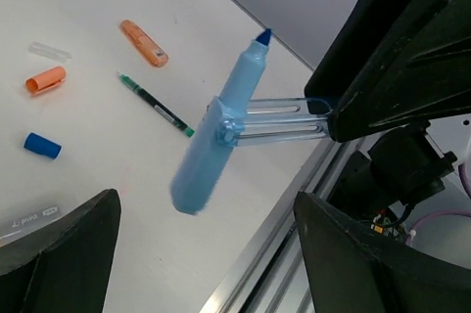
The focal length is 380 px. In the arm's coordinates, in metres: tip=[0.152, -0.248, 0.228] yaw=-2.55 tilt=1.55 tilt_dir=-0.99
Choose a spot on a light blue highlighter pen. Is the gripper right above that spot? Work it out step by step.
Light blue highlighter pen: pixel (207, 157)
Spot straight below the gripper: (211, 203)
Gap right in the picture ≈ -0.009 m
Gap up in the picture ≈ 0.011 m
Picture right, in the arm's axes = (cos(yaw), sin(yaw)) = (cos(-2.55), sin(-2.55)) = (-0.830, -0.558)
Picture up, in the arm's axes = (-sin(yaw), cos(yaw)) = (0.558, -0.830)
Move = gap right × picture right + gap up × picture up = -0.009 × (-0.830, -0.558) + 0.011 × (0.558, -0.830) = (0.014, -0.004) m
New position = tip + move = (0.152, -0.248) + (0.014, -0.004) = (0.166, -0.252) m
Length of the move = √(0.014² + (-0.004)²) = 0.015 m
Lined up (within 0.02 m)? 0.015 < 0.02, so yes
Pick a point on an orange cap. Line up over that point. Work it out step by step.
Orange cap: pixel (52, 77)
Spot straight below the gripper: (211, 203)
Gap right in the picture ≈ -0.097 m
Gap up in the picture ≈ 0.242 m
Picture right, in the arm's axes = (cos(yaw), sin(yaw)) = (cos(-2.55), sin(-2.55)) = (-0.830, -0.558)
Picture up, in the arm's axes = (-sin(yaw), cos(yaw)) = (0.558, -0.830)
Move = gap right × picture right + gap up × picture up = -0.097 × (-0.830, -0.558) + 0.242 × (0.558, -0.830) = (0.216, -0.147) m
New position = tip + move = (0.152, -0.248) + (0.216, -0.147) = (0.368, -0.395) m
Length of the move = √(0.216² + (-0.147)²) = 0.261 m
Lined up already (within 0.02 m)? 0.261 ≥ 0.02, so no
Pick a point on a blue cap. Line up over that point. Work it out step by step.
Blue cap: pixel (39, 145)
Spot straight below the gripper: (211, 203)
Gap right in the picture ≈ -0.084 m
Gap up in the picture ≈ 0.158 m
Picture right, in the arm's axes = (cos(yaw), sin(yaw)) = (cos(-2.55), sin(-2.55)) = (-0.830, -0.558)
Picture up, in the arm's axes = (-sin(yaw), cos(yaw)) = (0.558, -0.830)
Move = gap right × picture right + gap up × picture up = -0.084 × (-0.830, -0.558) + 0.158 × (0.558, -0.830) = (0.158, -0.084) m
New position = tip + move = (0.152, -0.248) + (0.158, -0.084) = (0.310, -0.332) m
Length of the move = √(0.158² + (-0.084)²) = 0.179 m
Lined up already (within 0.02 m)? 0.179 ≥ 0.02, so no
